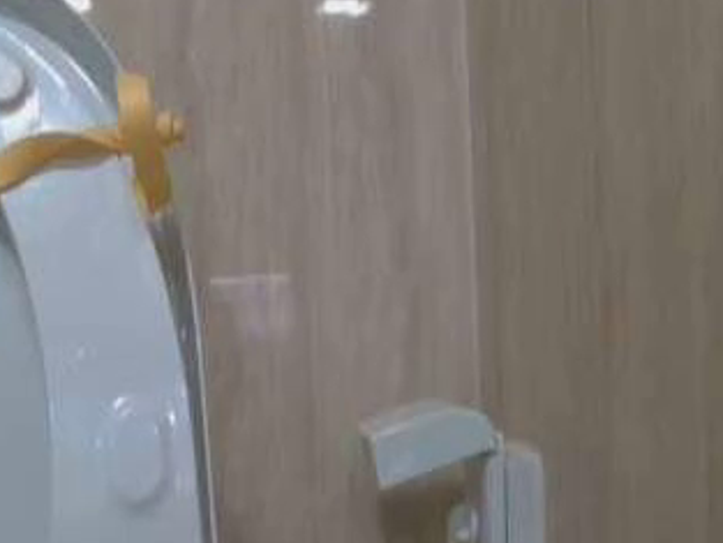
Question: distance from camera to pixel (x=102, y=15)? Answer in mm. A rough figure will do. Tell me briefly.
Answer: 752 millimeters or so.

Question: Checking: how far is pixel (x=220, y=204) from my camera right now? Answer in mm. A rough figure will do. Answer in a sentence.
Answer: The camera is 740 millimeters from pixel (x=220, y=204).

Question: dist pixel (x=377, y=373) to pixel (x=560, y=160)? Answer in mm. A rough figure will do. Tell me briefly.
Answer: Estimated: 231 millimeters.

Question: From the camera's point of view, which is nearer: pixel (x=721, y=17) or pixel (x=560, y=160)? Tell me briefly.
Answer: Pixel (x=721, y=17), it seems.

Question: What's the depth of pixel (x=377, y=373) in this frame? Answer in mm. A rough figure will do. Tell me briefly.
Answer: Maybe 737 millimeters.

